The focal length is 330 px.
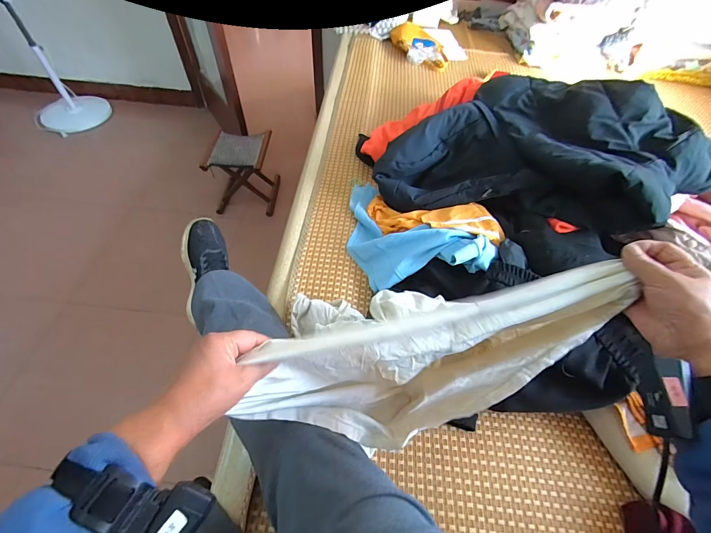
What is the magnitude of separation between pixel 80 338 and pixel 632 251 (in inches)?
69.23

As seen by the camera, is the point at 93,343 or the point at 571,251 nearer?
the point at 571,251

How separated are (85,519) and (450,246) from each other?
2.179 ft

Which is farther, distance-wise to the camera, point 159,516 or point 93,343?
point 93,343

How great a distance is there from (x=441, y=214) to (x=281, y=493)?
0.623 meters

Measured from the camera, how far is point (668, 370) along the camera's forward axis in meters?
0.310

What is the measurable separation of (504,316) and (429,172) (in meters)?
0.591

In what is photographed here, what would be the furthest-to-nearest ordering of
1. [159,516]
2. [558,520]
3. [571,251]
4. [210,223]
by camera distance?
[210,223] → [571,251] → [558,520] → [159,516]

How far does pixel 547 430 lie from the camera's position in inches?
23.45

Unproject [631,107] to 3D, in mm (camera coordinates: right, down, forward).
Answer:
(593, -342, 719)

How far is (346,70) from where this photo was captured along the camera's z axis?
4.386 ft

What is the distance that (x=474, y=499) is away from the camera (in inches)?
21.02

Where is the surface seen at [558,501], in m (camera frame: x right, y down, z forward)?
(0.324, 0.375, 0.534)

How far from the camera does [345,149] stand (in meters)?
1.051

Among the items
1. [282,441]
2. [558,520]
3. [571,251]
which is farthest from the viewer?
[571,251]

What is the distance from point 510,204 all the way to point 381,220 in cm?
30.8

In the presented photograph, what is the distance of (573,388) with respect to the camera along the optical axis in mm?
567

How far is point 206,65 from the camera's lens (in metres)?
2.007

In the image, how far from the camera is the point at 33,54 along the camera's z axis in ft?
6.426

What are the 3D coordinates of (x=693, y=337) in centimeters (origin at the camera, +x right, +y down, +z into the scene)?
(32.2, 6.8, 32.0)

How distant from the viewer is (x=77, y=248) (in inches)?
60.07

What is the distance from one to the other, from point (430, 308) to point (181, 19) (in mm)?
2255

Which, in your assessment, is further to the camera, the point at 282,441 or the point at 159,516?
the point at 282,441
